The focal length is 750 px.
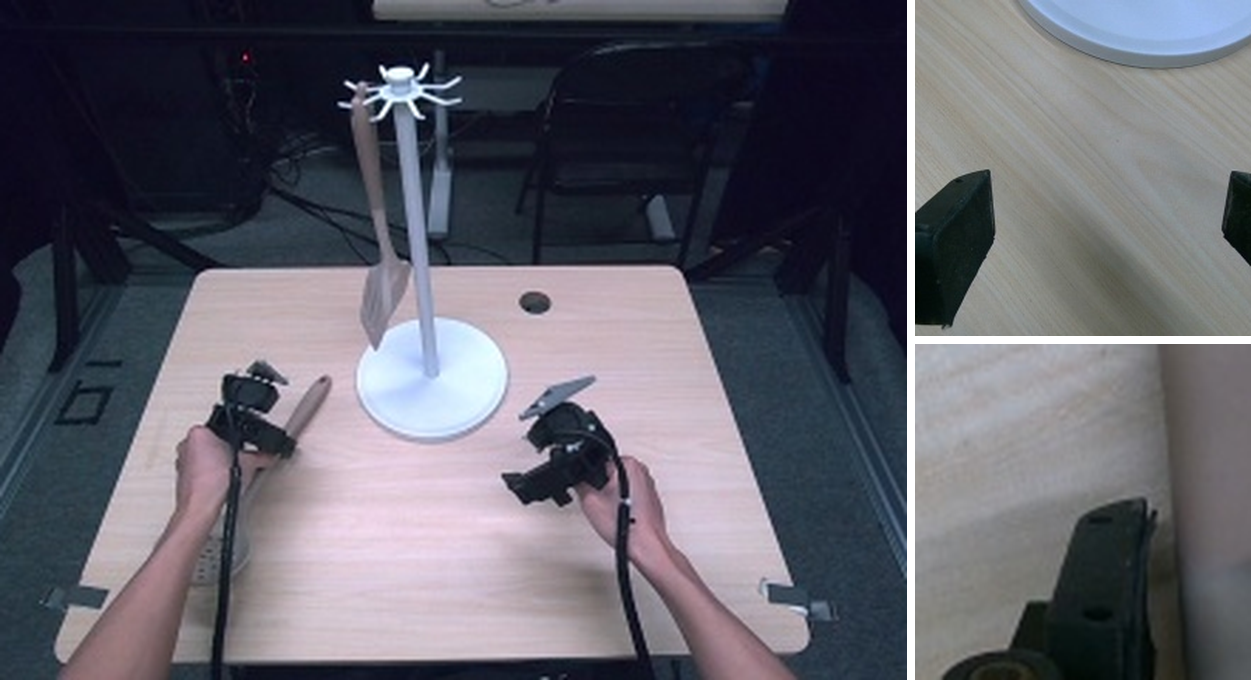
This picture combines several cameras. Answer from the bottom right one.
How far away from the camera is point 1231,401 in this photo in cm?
8.3

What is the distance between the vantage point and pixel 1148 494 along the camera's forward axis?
0.112 meters

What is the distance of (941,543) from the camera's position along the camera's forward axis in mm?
114

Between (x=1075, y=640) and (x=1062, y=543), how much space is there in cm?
4.1

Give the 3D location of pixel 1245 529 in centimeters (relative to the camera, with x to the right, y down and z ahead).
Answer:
(1.9, 0.2, 8.6)

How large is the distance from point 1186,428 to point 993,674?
35 millimetres

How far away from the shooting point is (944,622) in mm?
113

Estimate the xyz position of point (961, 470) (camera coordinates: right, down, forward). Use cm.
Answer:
(-1.7, -0.6, 11.4)

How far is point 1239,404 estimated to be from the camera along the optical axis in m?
0.083

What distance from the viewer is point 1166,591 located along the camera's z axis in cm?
10.1

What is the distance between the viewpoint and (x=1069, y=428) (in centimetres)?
11.3

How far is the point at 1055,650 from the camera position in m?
0.073

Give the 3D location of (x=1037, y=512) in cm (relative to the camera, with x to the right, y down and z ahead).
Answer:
(-0.6, 0.0, 11.3)

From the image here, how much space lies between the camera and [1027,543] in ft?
0.369
